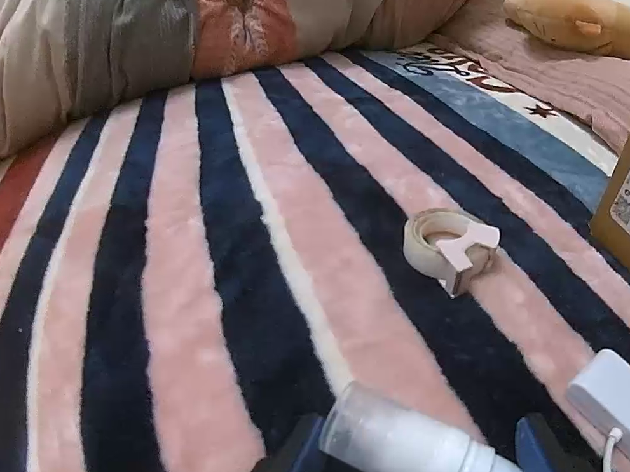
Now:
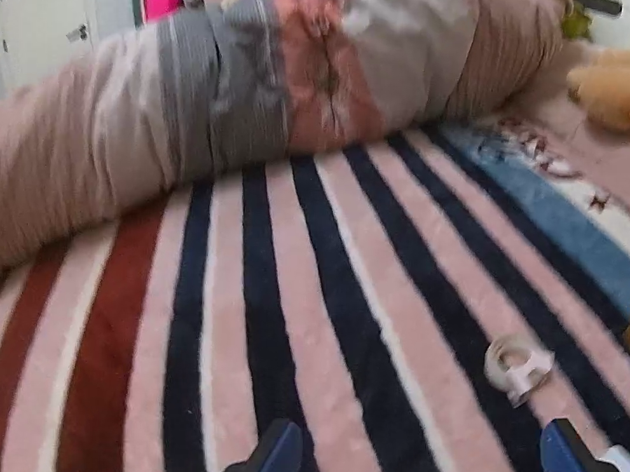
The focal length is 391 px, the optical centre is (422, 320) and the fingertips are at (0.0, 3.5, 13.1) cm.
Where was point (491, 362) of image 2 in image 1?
[412, 238]
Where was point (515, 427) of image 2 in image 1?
[453, 326]
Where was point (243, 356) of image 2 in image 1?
[91, 259]
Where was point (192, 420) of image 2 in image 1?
[22, 341]
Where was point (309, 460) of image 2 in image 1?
[140, 381]
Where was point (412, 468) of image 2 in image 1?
[289, 389]
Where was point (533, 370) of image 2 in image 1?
[472, 245]
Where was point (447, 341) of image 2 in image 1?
[352, 221]
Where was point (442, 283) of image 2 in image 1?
[351, 165]
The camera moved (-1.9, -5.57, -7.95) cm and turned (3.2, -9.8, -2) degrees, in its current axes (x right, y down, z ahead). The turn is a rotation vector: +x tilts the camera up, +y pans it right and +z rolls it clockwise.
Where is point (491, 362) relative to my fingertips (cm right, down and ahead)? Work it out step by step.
In image 1: (412, 238)
Lens distortion: small
Corrected for the turn = (412, 238) rotated by (-3.2, 9.8, 2) degrees = (482, 261)
Shift in y = 261 - 362 = -101 px
Pixels from centre = 261 - 320 = -59 px
Depth = (focal length * move down - pixels from centre * move ahead) / shift = (391 * (-5.57) - (-59) * (-7.95)) / (-101) = (-2177.87 - 469.05) / (-101) = -2646.92 / (-101) = 26.2 cm
Right of the camera = (x - centre x) * depth / focal length = (491 - 422) * 26.2 / 391 = 4.6 cm
Down from the camera = (y - centre y) * depth / focal length = (362 - 320) * 26.2 / 391 = 2.8 cm
Offset = (right, down, depth) - fingertips = (4.6, 2.8, 26.2) - (0.0, 3.5, 13.1) = (4.6, -0.7, 13.1) cm
Would the fingertips close on that exact spot? no
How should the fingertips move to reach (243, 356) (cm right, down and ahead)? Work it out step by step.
In image 1: (91, 259)
Lens distortion: too large to triangulate
Depth ~ 26.1 cm
Right of the camera ~ -12.9 cm
Down from the camera ~ 2.7 cm
Offset = (right, down, depth) - fingertips = (-12.9, 2.7, 26.1) - (0.0, 3.5, 13.1) = (-12.9, -0.8, 13.0) cm
Would the fingertips close on that exact spot? no
